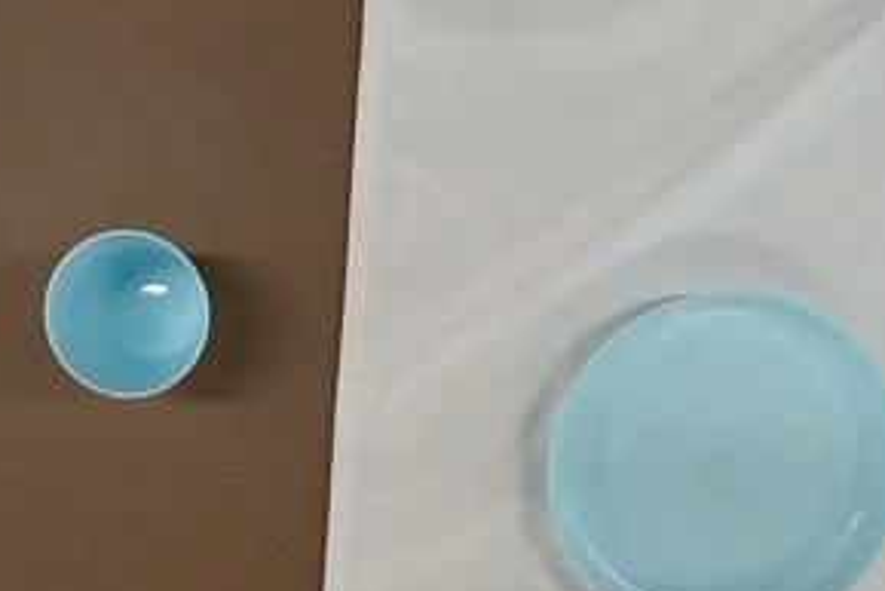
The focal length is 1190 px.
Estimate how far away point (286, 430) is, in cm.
63.7
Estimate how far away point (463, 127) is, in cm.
60.8
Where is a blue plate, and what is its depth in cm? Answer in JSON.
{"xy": [727, 463], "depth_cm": 62.6}
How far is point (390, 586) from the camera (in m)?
0.65
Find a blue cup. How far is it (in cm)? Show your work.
Pixel: (127, 307)
Edge pixels: (44, 313), (209, 313)
Size in pixels = 209 - 44 = 165 px
Real size ≈ 8.6 cm
Distance = focal length · real size / size in pixels = 1190 · 8.6 / 165 = 62.0 cm
